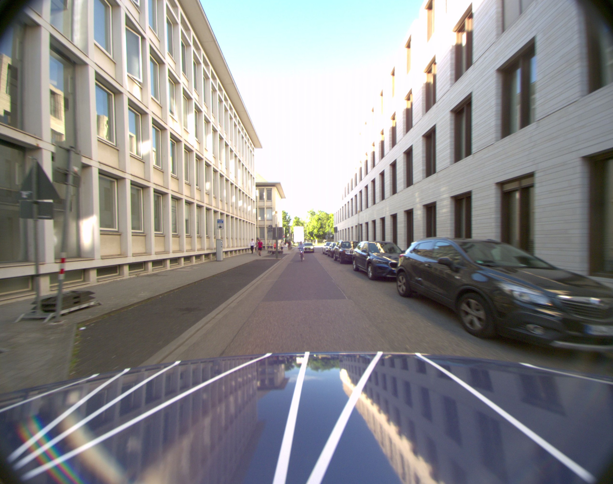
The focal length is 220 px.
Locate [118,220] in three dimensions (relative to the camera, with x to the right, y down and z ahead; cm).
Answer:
(-716, -90, 813)

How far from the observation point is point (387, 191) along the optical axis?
703 inches

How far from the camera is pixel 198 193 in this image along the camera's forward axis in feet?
47.2

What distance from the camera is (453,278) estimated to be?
392 cm

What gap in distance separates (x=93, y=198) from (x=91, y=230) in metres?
1.01

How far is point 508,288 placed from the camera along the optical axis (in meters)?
2.99

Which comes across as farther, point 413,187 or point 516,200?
point 413,187

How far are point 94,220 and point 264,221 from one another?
100 ft

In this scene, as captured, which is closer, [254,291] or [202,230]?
[254,291]

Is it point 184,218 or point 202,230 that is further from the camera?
point 202,230

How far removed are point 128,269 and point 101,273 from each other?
1161 mm

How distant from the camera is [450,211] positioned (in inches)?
403

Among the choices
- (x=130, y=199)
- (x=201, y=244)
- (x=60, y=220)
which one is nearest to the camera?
(x=60, y=220)

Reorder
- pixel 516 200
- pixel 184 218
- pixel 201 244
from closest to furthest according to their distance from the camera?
1. pixel 516 200
2. pixel 184 218
3. pixel 201 244

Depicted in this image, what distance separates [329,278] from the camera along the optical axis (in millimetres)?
9839

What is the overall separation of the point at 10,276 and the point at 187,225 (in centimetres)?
853

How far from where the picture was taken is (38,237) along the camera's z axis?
557 centimetres

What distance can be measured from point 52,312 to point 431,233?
14713 millimetres

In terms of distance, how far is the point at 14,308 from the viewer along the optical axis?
513 cm

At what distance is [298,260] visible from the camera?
1974cm

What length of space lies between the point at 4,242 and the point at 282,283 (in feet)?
29.3

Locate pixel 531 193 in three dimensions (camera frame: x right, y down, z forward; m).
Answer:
(7.32, -1.66, 7.06)

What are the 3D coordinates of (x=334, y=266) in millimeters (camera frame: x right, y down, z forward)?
(1747, 1488, 14316)
